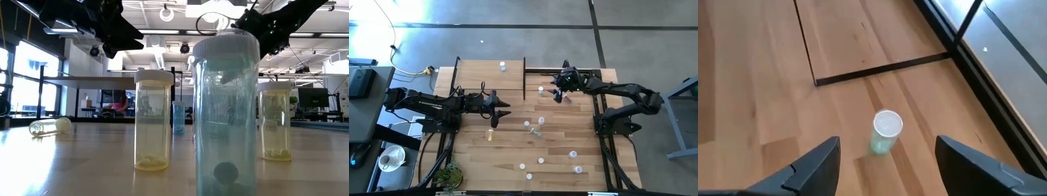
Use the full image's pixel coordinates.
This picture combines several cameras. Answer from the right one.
(1) I'm wondering how far the spot at (873, 3) is from the green-tinted bottle located at (885, 131).
Solution: About 27 cm
(2) How far back from the lens is the green-tinted bottle located at (885, 131)?
Solution: About 19 cm
(3) Which has the larger distance to the camera, the spot at (745, 71) or the spot at (1032, 53)?
Solution: The spot at (1032, 53)
(4) Work out how far the spot at (703, 182) is from the camera's viewpoint.
Solution: About 21 cm
(5) What's the distance between the spot at (745, 71) and the spot at (1032, 53)?
Solution: About 192 cm
(6) How much distance separates the camera from the spot at (873, 3)?
Solution: About 38 cm
